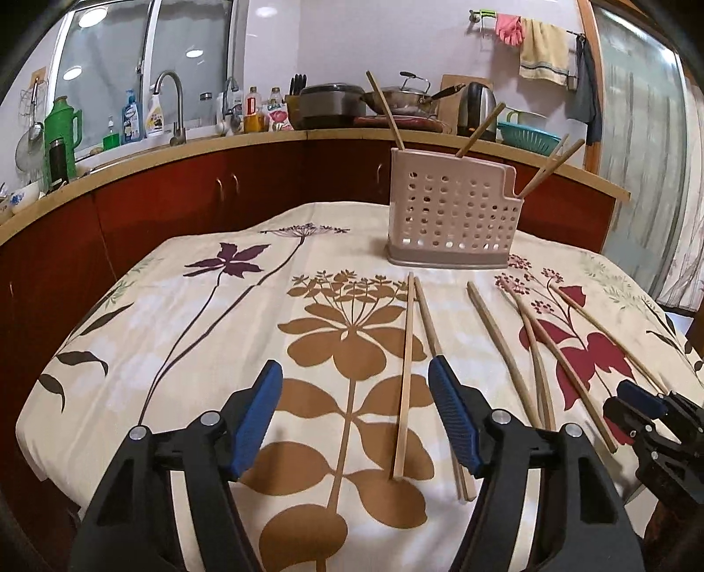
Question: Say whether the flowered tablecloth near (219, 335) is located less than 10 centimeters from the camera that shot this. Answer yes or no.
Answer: No.

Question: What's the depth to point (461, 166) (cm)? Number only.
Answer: 26.8

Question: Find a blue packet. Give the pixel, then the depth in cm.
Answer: Not in frame.

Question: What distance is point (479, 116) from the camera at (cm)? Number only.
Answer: 68.3

